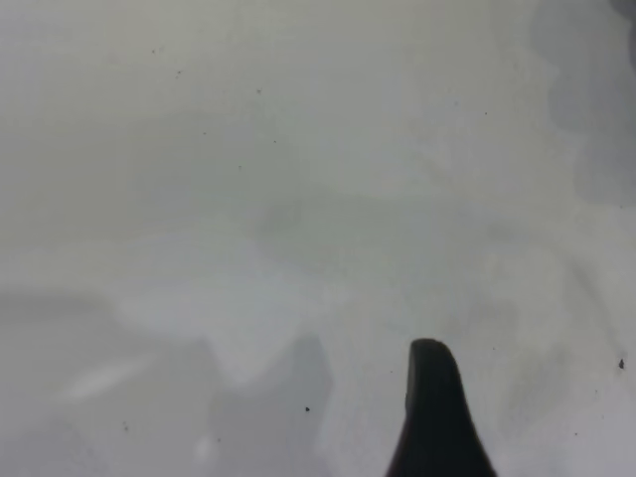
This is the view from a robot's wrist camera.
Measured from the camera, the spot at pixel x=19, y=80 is 0.18 m away.
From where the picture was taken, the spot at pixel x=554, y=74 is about 0.32 m away.
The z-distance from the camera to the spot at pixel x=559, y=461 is 0.27 m.
